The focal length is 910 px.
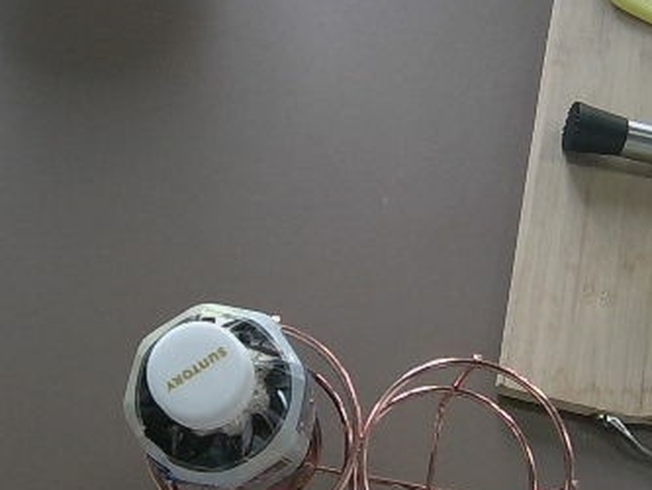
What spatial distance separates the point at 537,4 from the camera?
2.204 ft

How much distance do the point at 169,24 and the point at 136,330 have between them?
0.729ft

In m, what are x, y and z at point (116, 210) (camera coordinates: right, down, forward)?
(-0.131, -0.021, 0.574)

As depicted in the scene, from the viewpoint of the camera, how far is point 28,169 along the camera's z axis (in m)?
0.580

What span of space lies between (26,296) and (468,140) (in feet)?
0.989

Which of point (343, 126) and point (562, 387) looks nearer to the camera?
point (562, 387)

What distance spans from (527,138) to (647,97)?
9.4 cm

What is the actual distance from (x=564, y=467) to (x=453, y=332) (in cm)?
10.4

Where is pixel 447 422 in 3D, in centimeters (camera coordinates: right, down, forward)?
(7.2, 10.5, 53.4)

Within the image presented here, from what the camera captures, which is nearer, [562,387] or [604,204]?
[562,387]

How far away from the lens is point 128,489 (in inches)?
19.79

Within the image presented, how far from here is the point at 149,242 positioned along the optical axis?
1.859ft

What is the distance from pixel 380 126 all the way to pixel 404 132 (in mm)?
16

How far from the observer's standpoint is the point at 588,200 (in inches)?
23.29

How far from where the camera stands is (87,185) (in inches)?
22.81

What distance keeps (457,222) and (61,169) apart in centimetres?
25.4

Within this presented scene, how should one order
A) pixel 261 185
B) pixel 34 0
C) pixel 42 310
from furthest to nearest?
pixel 34 0 → pixel 261 185 → pixel 42 310

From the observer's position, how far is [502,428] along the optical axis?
535 millimetres

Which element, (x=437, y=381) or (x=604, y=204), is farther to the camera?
(x=604, y=204)

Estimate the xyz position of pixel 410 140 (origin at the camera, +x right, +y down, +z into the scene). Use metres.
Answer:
(0.056, -0.070, 0.614)

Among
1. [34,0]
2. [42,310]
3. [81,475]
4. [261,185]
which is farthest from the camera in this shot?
[34,0]

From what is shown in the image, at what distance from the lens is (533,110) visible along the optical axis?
24.90 inches

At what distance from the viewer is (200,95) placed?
2.018 feet
